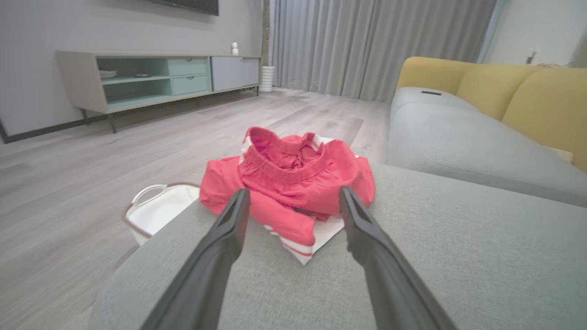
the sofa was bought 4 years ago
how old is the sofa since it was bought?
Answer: 4 years
the depth at the basket at (156,210)?
Answer: about 70.2 cm
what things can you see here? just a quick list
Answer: clothing, sofa, tv cabinet, curtains, basket, tv
am i right that the surface at (112,26) is further from camera than the garment at (294,183)
Answer: yes
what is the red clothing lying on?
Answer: the red clothing is lying on a grey padded surface.
Could you figure out which of the surface at (368,42) and the cushion at (459,256) is farther away?
Answer: the surface at (368,42)
Compare the surface at (309,200) with the surface at (428,71): which one is closer to the camera?
Answer: the surface at (309,200)
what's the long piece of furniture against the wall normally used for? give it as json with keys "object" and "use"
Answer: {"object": "low tv cabinet", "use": "storing things and holding media gear"}
